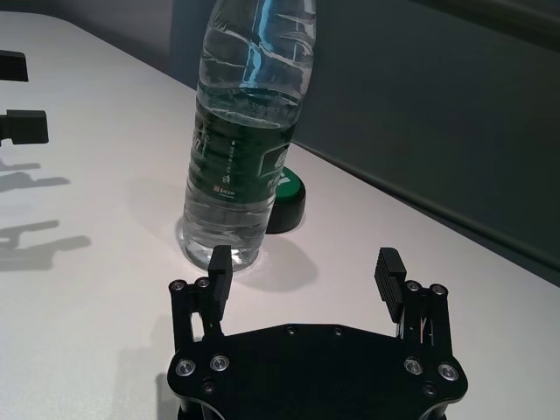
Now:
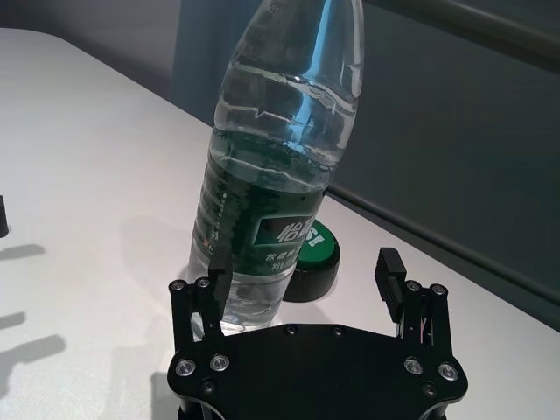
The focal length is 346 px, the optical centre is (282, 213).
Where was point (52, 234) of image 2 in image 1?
[70, 177]
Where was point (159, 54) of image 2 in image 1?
[156, 34]
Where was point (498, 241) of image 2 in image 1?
[478, 207]
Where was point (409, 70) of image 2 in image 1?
[393, 45]
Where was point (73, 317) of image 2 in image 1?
[89, 232]
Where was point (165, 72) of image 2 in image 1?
[162, 50]
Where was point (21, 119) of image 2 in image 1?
[37, 90]
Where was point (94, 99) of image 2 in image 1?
[98, 74]
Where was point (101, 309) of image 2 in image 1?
[111, 228]
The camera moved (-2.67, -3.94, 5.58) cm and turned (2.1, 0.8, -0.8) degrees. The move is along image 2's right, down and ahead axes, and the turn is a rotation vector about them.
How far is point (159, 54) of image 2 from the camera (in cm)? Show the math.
Same point in image 1: (156, 34)
Lens distortion: small
Corrected for the turn = (156, 34) rotated by (-2.1, -0.8, 0.8) degrees = (155, 47)
Shift in y = 47 - 54 = -7 px, too small to triangulate
Estimated depth ~ 55.2 cm
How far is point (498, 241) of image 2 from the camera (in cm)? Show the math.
Same point in image 1: (478, 207)
Lens distortion: small
Corrected for the turn = (478, 207) rotated by (-2.1, -0.8, 0.8) degrees = (472, 222)
Shift in x = 472 - 498 = -26 px
Pixels from centre = 472 - 282 = 190 px
Depth = (focal length * move right - pixels from centre * move ahead) / shift = (346 * (-2.67) - 190 * 5.58) / (-26) = (-923.82 - 1060.2) / (-26) = -1984.02 / (-26) = 76.3 cm
